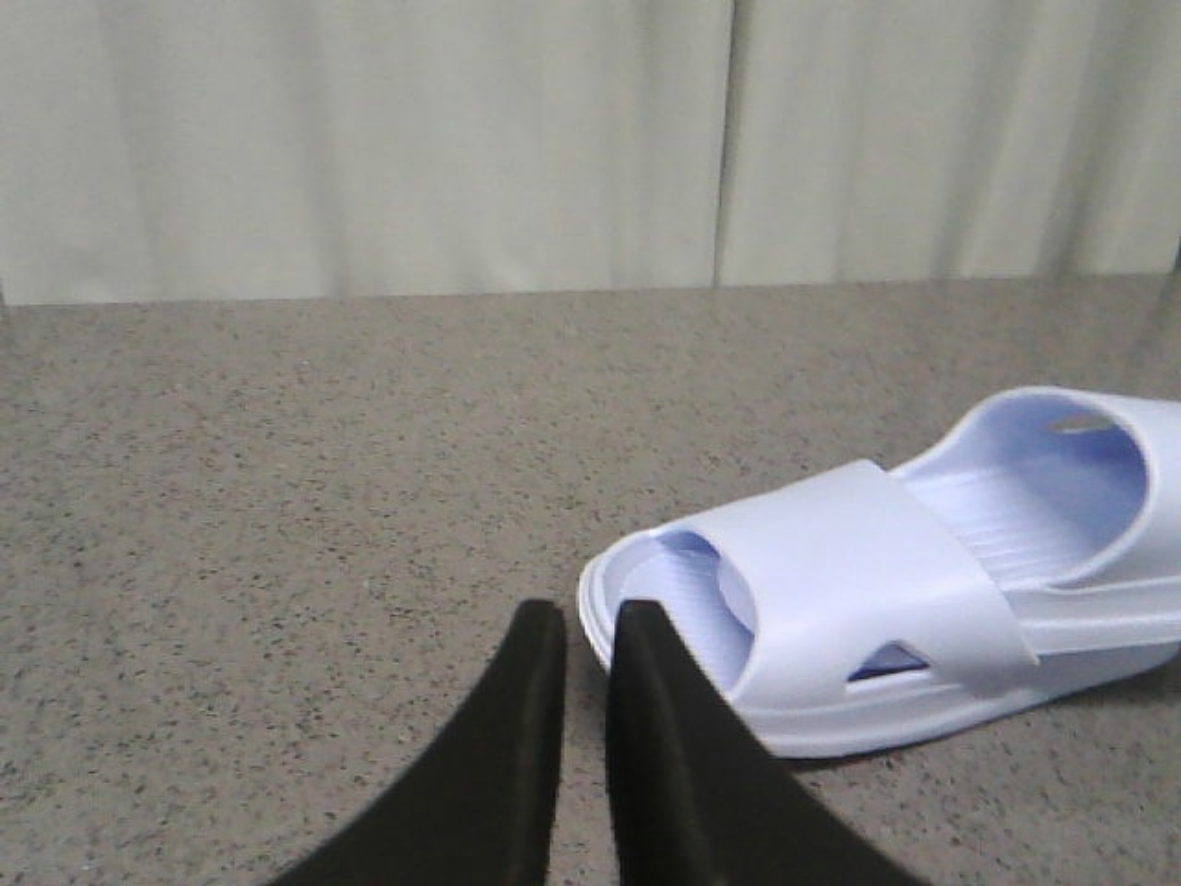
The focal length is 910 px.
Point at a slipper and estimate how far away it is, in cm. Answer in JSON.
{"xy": [868, 608], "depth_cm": 27.4}
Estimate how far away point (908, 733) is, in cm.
28.9
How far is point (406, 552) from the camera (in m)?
0.36
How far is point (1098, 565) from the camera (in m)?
0.28
